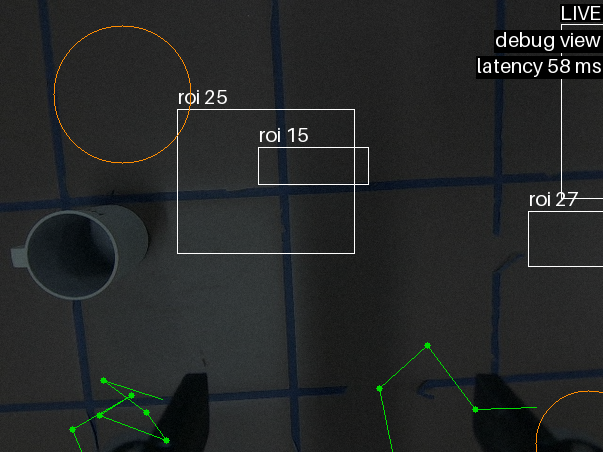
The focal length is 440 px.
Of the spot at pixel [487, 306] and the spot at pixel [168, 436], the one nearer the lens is the spot at pixel [168, 436].
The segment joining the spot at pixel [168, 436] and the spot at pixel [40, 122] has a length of 46.3 cm.
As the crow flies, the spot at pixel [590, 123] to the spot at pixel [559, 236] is 12.9 cm.
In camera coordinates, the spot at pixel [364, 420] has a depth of 52.2 cm.
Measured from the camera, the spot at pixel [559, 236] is 49.7 cm away.
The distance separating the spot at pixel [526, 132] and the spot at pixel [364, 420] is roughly 37.9 cm.
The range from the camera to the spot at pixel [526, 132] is 48.0 cm.
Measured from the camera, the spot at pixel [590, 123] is 48.1 cm away.
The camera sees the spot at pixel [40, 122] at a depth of 46.6 cm.
